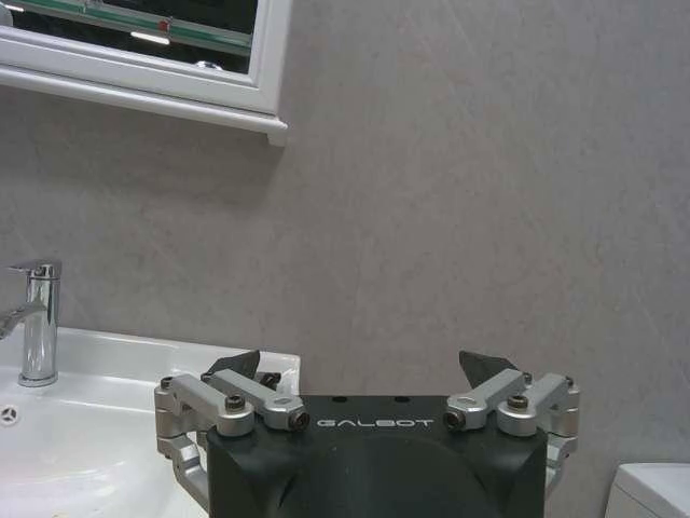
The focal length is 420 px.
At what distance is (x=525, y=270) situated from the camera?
761 millimetres

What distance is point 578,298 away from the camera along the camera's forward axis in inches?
30.47

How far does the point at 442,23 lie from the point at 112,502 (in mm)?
875

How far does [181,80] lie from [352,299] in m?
0.435

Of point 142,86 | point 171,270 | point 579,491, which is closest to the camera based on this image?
point 142,86

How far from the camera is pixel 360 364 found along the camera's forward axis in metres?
0.762

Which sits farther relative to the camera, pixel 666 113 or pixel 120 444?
pixel 666 113

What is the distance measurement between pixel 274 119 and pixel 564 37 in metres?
0.542

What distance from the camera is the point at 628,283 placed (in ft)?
2.557

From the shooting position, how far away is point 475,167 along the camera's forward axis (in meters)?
0.737

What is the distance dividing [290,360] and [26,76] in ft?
1.819

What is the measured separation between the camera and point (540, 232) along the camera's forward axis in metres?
0.756

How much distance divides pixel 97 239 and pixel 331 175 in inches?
15.80

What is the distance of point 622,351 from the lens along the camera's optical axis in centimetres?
79.0

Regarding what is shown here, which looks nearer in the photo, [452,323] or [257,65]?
[257,65]

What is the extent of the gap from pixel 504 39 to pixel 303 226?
0.476 metres

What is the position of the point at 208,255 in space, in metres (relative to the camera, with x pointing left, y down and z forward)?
(0.222, -0.012, 0.711)

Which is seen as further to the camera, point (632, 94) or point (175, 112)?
point (632, 94)

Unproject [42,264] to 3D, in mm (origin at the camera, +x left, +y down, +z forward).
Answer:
(421, 4, 586)

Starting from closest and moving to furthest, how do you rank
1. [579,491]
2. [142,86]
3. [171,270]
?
1. [142,86]
2. [171,270]
3. [579,491]

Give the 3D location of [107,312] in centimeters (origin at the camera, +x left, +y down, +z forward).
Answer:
(39.0, 8.4, 69.7)

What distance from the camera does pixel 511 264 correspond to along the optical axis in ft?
2.488

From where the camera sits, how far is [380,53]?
2.313ft
